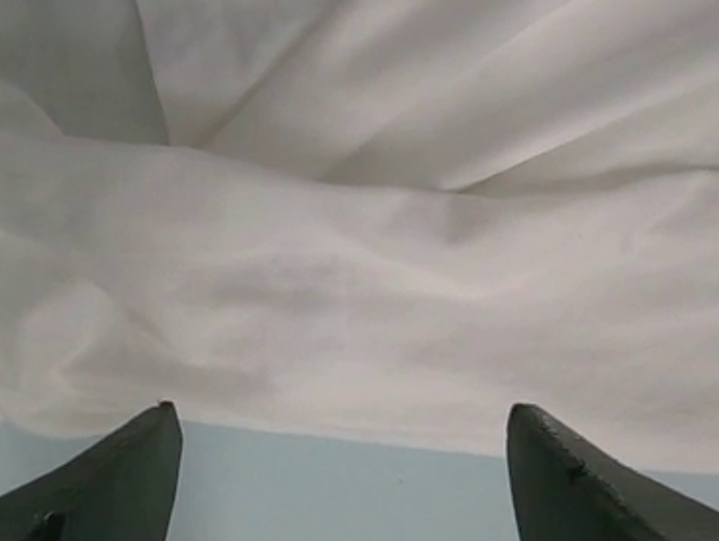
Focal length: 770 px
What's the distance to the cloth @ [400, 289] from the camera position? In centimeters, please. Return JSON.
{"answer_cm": 23.4}
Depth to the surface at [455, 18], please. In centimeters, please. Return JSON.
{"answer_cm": 21.3}
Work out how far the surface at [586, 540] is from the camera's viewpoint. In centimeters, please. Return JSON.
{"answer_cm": 9.9}
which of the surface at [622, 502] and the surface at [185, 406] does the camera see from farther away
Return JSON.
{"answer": "surface at [185, 406]"}
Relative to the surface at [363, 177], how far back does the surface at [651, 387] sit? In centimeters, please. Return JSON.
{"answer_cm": 4.4}
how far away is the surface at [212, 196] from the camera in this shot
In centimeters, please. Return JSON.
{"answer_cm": 20.8}
